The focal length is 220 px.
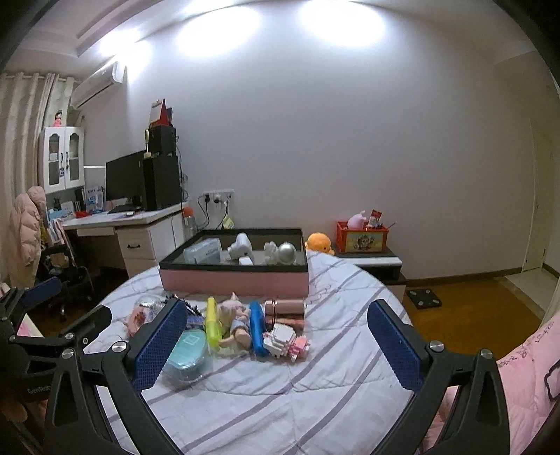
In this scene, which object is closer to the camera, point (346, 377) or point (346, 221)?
point (346, 377)

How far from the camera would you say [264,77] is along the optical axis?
1.228 meters

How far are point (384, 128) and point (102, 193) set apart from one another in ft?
8.476

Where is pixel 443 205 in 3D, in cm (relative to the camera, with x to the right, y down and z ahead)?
(136.2, -27.8, 134.8)

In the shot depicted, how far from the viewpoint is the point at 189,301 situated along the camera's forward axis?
0.349m

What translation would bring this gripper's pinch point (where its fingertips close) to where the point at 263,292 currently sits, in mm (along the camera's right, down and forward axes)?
(-22, 53, 235)

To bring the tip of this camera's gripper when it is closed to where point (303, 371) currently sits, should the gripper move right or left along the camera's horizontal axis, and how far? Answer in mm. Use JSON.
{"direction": "right", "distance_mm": 30}

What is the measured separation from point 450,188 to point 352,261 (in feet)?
3.673

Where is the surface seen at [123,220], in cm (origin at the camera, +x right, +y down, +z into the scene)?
(-92.6, -11.9, 107.7)

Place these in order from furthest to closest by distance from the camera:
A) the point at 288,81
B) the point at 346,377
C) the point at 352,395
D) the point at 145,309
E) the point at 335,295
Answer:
the point at 288,81 → the point at 335,295 → the point at 145,309 → the point at 346,377 → the point at 352,395

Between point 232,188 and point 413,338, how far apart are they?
154.5cm

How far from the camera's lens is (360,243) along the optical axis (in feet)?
4.308

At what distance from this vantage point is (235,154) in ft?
4.690

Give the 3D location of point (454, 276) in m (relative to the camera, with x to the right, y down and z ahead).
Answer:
(1.695, 0.342, 1.503)

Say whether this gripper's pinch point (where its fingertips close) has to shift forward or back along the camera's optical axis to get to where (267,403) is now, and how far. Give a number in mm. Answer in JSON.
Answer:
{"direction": "forward", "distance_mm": 38}

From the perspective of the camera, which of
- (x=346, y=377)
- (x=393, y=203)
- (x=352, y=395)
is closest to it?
(x=352, y=395)

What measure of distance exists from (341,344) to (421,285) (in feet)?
5.899

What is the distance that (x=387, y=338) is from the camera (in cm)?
8.1

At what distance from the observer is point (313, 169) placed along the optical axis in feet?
4.620

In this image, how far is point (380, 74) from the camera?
1.109 meters

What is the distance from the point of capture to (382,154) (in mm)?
1311

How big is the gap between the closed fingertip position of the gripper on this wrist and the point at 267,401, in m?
0.129

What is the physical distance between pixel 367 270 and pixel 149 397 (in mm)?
1244

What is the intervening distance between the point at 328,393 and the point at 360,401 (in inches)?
1.37

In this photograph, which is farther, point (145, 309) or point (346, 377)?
point (145, 309)

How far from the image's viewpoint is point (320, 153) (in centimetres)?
136.8

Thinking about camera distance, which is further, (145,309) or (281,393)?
(145,309)
